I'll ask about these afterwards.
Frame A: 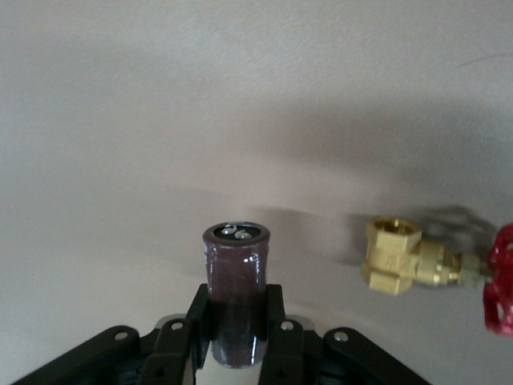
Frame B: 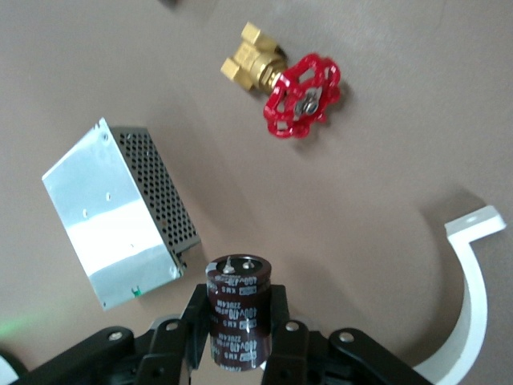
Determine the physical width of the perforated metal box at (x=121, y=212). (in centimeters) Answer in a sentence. To grasp the perforated metal box at (x=121, y=212), the gripper must open about 10.3 centimetres.
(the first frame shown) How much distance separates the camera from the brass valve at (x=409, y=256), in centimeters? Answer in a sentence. From where the picture was taken, the brass valve at (x=409, y=256) is about 15.4 centimetres away.
